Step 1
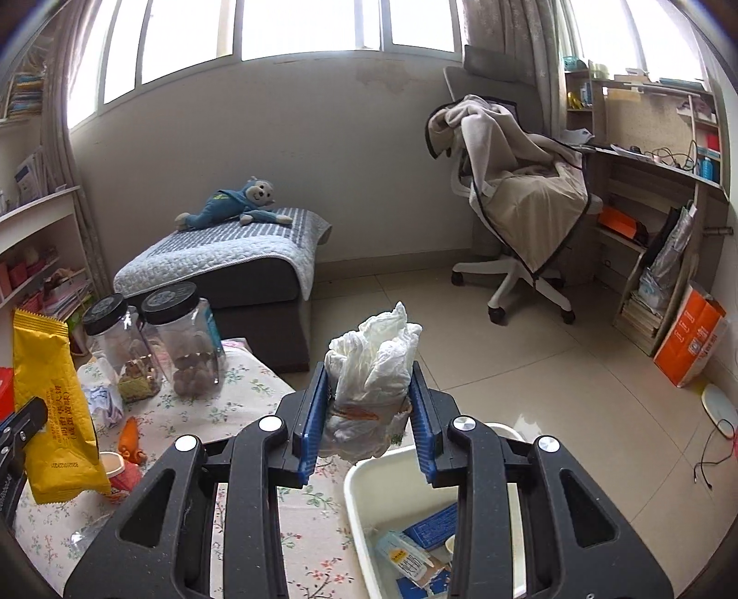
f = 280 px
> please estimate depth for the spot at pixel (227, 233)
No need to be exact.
700 millimetres
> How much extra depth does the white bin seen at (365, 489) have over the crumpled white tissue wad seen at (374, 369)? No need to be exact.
184 millimetres
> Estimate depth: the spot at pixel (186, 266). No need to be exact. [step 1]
572 millimetres
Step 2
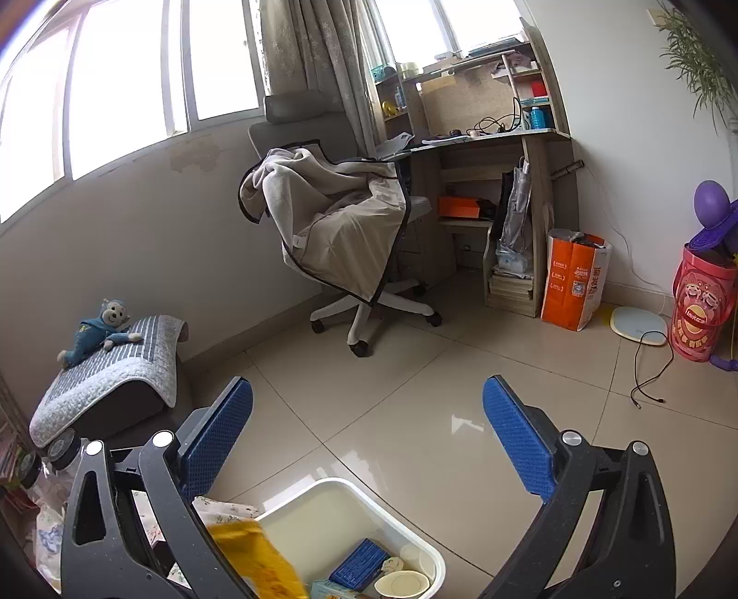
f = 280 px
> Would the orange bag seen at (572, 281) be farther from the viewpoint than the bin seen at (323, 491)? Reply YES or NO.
YES
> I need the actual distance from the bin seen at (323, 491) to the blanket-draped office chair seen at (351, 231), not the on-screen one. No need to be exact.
670 millimetres
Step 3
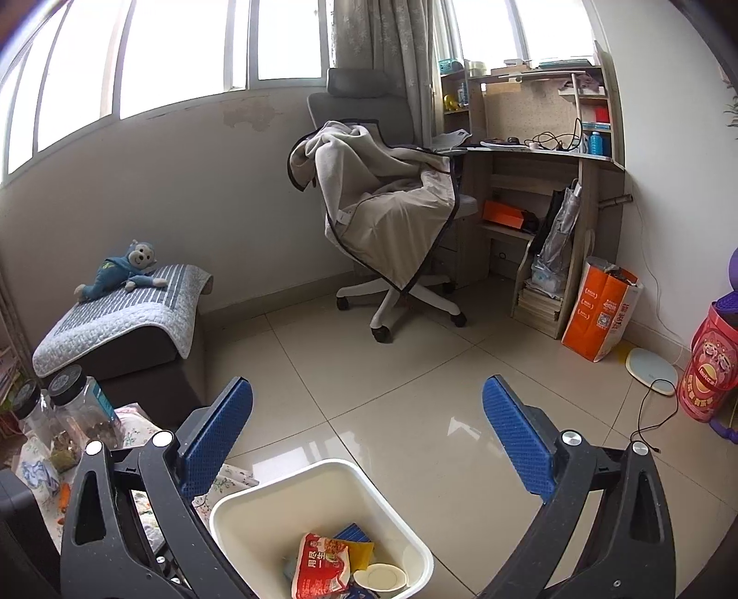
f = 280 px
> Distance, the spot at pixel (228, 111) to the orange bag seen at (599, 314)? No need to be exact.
1631 millimetres
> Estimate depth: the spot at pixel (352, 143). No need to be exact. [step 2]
1212 millimetres
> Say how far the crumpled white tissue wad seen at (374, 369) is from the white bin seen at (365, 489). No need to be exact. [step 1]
268 millimetres
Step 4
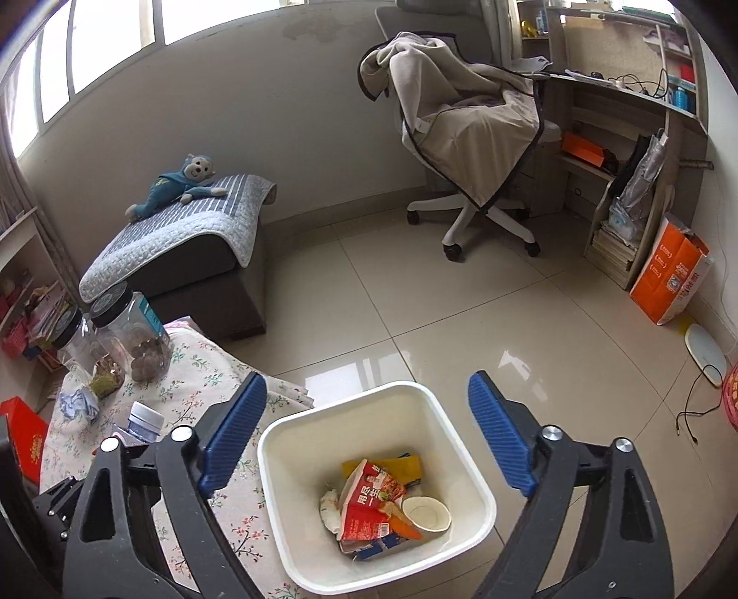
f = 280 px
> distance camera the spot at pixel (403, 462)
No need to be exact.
412 millimetres
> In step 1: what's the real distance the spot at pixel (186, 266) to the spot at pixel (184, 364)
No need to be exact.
335 millimetres
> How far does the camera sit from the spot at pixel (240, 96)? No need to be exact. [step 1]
845 millimetres
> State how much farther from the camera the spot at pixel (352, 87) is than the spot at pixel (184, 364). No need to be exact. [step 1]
594 millimetres
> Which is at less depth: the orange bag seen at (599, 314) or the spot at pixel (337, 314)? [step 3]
The orange bag seen at (599, 314)
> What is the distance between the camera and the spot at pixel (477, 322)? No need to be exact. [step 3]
1124 millimetres
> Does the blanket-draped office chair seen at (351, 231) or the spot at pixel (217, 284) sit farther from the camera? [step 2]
The spot at pixel (217, 284)
